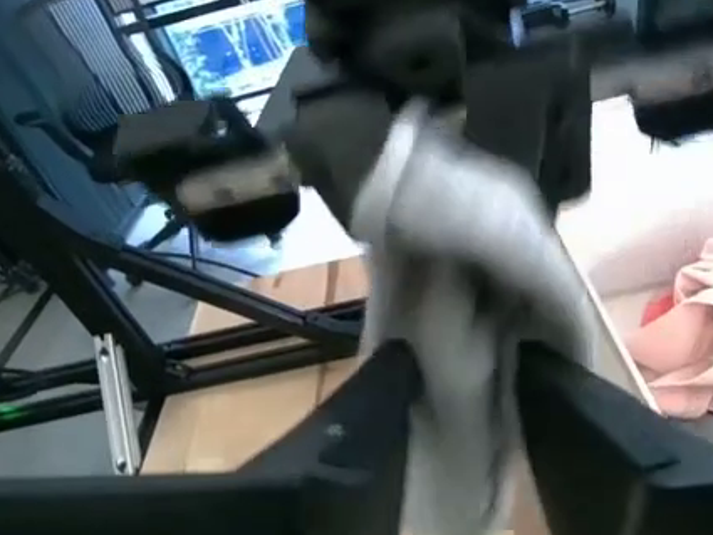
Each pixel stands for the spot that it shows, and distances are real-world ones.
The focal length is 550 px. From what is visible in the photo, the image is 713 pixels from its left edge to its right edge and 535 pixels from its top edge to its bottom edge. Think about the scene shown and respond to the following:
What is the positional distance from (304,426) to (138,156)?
124mm

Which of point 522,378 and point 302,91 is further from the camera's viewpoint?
point 302,91

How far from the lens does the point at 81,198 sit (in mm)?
2506

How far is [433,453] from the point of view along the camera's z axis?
11.1 centimetres

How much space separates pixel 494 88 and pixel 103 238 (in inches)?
19.22

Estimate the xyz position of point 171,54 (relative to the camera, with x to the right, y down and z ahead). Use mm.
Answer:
(-869, -1017, 2718)

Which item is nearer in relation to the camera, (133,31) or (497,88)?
(497,88)

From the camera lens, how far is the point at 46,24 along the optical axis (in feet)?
7.728

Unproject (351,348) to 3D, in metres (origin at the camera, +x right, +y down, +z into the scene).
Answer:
(-0.004, 0.089, 0.608)

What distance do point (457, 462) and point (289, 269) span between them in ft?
2.246

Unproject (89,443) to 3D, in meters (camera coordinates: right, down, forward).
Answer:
(-0.292, 0.195, 0.640)

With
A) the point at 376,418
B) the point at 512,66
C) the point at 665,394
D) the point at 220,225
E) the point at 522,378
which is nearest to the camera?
the point at 376,418

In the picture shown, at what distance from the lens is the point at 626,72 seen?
0.144 m

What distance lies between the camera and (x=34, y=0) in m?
2.308

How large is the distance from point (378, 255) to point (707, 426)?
38.9cm

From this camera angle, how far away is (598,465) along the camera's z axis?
0.218 feet

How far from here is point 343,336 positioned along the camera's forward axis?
1.968 feet

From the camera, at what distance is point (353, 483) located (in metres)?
0.054

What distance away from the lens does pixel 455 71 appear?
0.144m

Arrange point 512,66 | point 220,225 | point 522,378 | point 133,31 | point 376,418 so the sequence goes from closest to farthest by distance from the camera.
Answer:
point 376,418
point 522,378
point 512,66
point 220,225
point 133,31

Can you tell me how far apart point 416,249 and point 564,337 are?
31 mm

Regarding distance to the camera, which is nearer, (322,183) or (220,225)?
(322,183)

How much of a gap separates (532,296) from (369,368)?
3.2 centimetres
